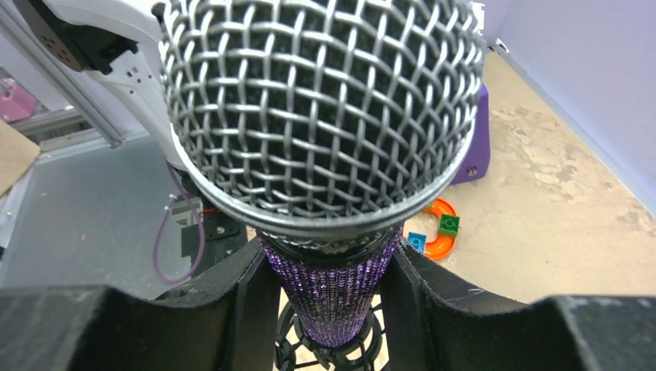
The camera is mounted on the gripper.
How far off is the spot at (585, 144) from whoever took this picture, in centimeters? Somewhere near 67.8 cm.
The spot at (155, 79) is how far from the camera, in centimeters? Approximately 46.5 cm.
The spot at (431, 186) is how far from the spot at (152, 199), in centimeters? My estimate is 77.8 cm.
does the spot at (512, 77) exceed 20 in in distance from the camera Yep.
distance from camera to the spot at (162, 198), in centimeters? Approximately 72.4 cm.
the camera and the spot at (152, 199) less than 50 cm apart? Nope.
